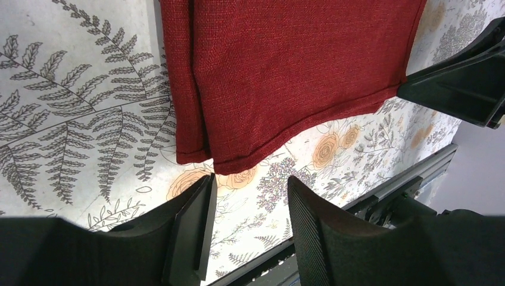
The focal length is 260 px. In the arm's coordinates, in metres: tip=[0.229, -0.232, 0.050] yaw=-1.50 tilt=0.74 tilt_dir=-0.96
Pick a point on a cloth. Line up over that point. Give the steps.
Cloth: pixel (283, 65)
Spot straight below the gripper: (229, 161)
Gap right in the picture: about 0.052 m
Gap up in the picture: about 0.051 m
Picture right, in the arm's axes = (cos(yaw), sin(yaw)) = (cos(-1.50), sin(-1.50)) = (0.071, -0.997)
Picture up, in the arm's axes = (-sin(yaw), cos(yaw)) = (0.997, 0.071)
Move = gap right * picture right + gap up * picture up = 0.052 * (0.071, -0.997) + 0.051 * (0.997, 0.071) = (0.055, -0.048) m
Target = tip + move = (0.229, -0.232) + (0.055, -0.048) = (0.284, -0.280) m
Distance to move = sqrt(0.055^2 + (-0.048)^2) = 0.073 m
Lined up to begin with (within 0.02 m)? 0.073 >= 0.02, so no
